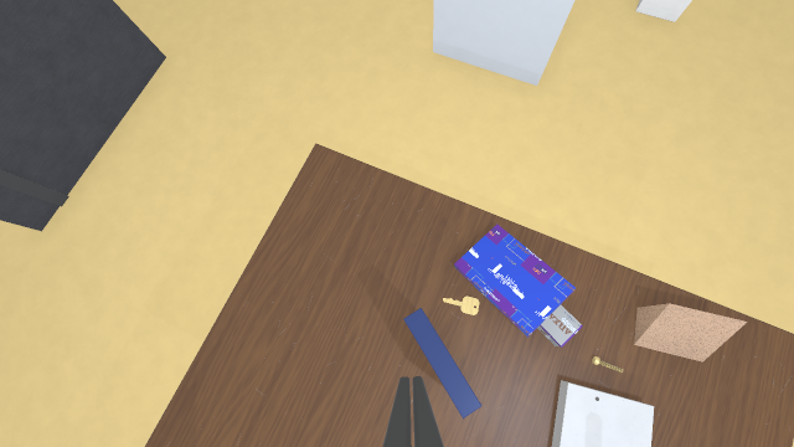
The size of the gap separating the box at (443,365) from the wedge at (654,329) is 0.251 m.
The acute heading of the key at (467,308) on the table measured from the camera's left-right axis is 14°.
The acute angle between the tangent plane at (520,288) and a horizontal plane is 14°.
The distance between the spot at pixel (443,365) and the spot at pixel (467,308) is 0.185 m.
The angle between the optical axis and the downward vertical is 17°.
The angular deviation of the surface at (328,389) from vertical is 90°.
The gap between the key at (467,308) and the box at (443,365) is 0.039 m.
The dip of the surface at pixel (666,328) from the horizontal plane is 55°.
